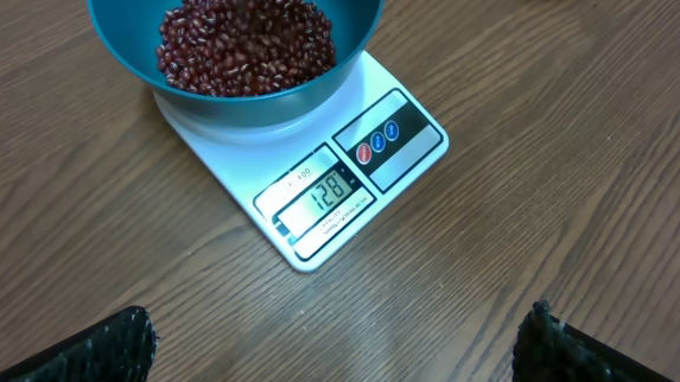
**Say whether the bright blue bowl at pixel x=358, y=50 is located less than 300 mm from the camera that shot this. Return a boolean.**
True

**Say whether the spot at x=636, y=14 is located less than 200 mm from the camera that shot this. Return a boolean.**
False

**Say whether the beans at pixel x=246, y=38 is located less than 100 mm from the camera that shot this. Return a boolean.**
False

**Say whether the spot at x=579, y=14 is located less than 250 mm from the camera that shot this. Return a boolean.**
False

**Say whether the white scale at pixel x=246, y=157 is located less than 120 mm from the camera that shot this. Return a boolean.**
False

